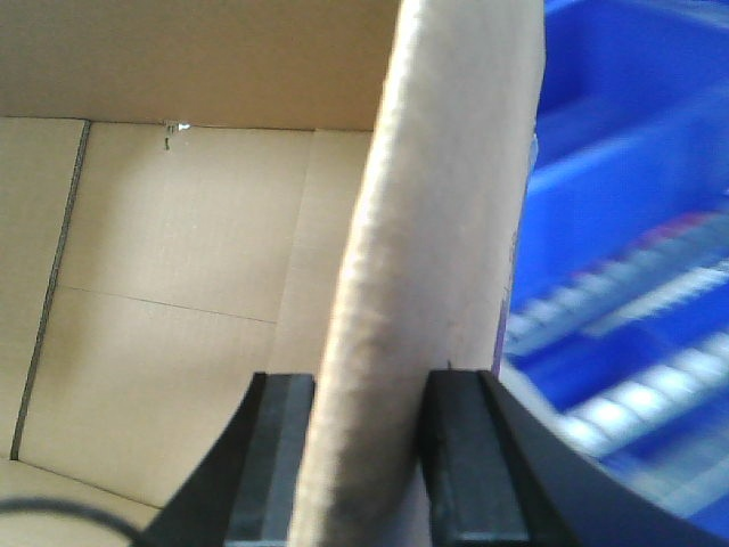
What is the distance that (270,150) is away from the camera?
0.371m

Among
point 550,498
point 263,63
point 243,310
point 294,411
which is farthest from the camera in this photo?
point 243,310

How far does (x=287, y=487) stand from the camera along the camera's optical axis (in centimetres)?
7.9

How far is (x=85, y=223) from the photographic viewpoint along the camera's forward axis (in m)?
0.409

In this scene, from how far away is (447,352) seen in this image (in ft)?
0.387

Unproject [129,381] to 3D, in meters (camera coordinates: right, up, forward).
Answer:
(-0.155, -0.083, 0.375)

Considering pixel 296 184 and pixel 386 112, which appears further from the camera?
pixel 296 184

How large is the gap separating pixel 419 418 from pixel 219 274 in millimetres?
286

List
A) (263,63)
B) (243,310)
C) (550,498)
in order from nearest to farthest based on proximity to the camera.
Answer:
(550,498), (263,63), (243,310)

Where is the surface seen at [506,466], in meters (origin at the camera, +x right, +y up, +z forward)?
(0.020, -0.030, 0.082)

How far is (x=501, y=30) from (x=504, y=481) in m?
0.096

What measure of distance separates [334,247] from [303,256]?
2.0 cm

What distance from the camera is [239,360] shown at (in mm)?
347

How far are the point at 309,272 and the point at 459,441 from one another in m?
0.268

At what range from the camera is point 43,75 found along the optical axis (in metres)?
0.352

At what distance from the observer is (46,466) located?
383 mm

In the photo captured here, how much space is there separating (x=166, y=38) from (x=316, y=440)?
0.267m

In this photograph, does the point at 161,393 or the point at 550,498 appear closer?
the point at 550,498

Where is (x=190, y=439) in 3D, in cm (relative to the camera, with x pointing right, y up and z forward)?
(-10.7, -11.3, 34.9)

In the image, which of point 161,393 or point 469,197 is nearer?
point 469,197

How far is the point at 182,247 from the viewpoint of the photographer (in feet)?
1.241

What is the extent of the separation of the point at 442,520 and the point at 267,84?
0.916ft

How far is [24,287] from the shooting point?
1.361 feet
